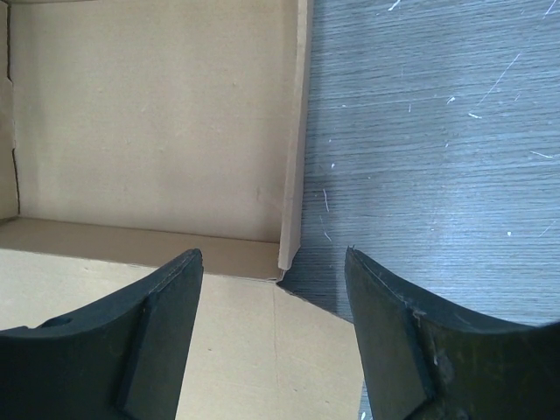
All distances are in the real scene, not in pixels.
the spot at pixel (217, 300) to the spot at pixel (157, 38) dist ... 20.0 cm
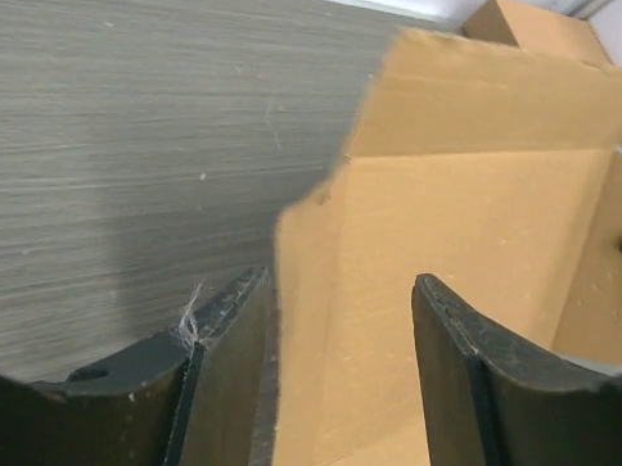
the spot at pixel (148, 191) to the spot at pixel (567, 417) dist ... 35.3 cm
